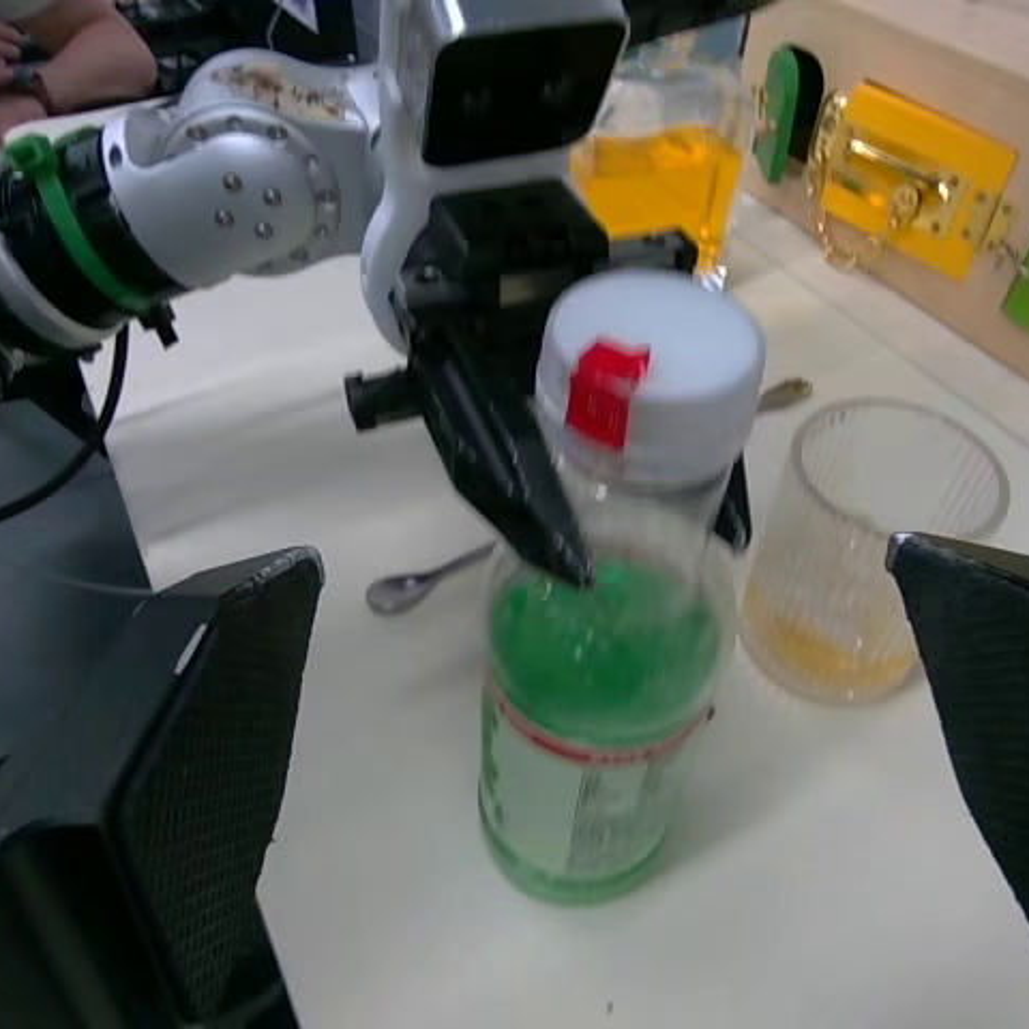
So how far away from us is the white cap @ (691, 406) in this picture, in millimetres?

134 millimetres

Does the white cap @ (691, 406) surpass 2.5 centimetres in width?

yep

